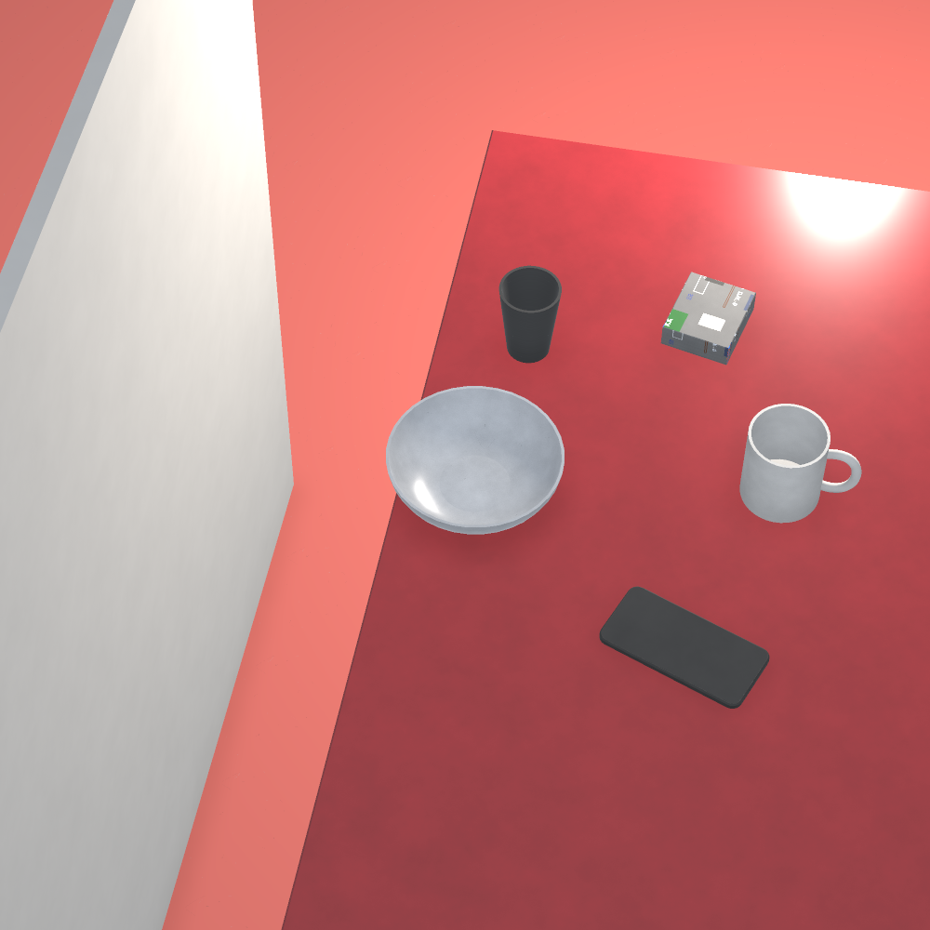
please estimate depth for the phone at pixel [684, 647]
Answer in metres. 2.39
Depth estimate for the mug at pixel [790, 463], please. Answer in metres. 2.53
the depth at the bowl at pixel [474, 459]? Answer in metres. 2.53
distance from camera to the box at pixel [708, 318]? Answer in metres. 2.62
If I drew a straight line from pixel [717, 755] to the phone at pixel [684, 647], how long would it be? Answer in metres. 0.12
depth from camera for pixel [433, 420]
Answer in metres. 2.53
